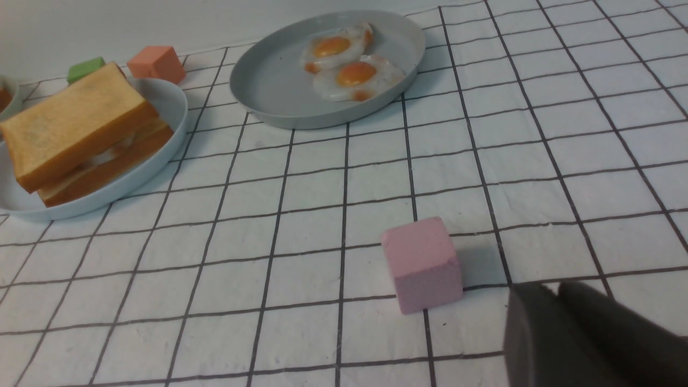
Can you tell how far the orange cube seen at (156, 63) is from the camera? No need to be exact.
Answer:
49 centimetres
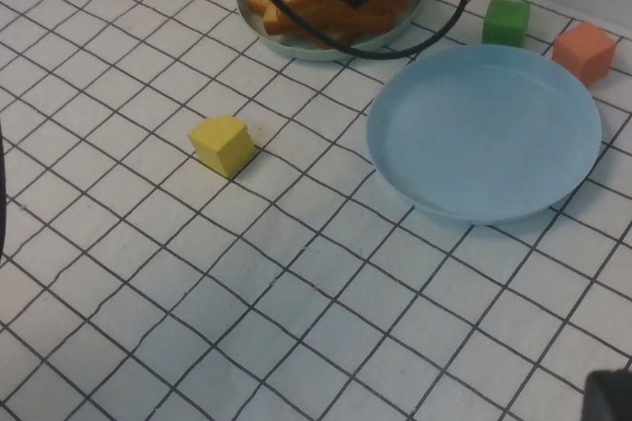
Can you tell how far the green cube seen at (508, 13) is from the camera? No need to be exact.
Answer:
61 centimetres
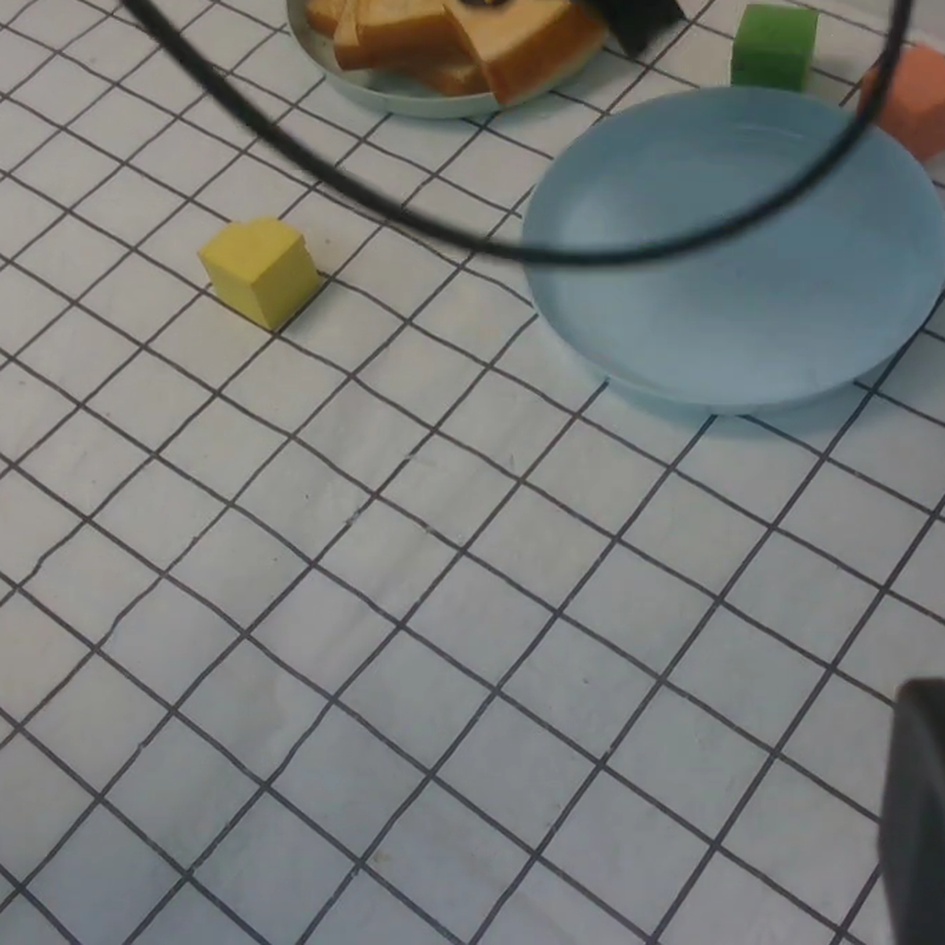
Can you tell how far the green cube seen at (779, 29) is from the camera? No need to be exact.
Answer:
61 centimetres
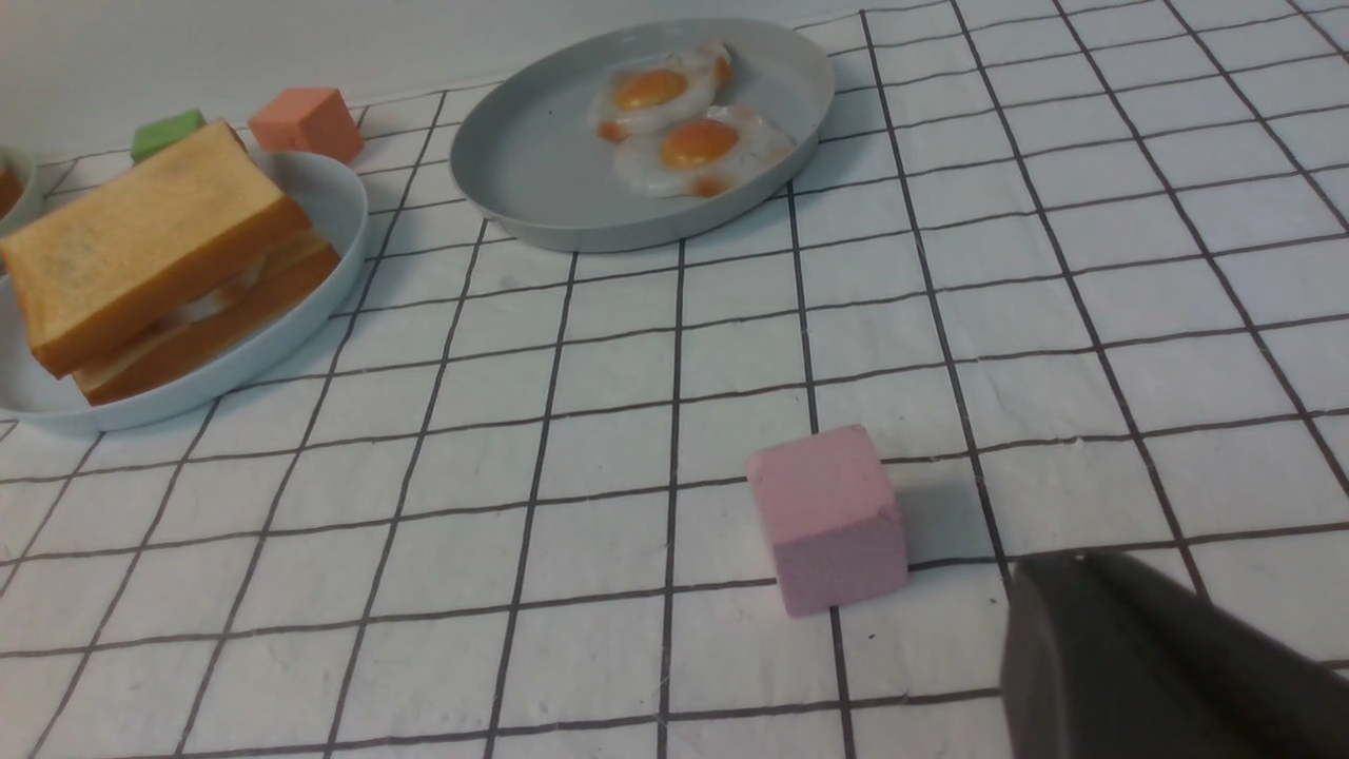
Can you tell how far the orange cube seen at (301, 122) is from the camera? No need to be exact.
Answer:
49 centimetres
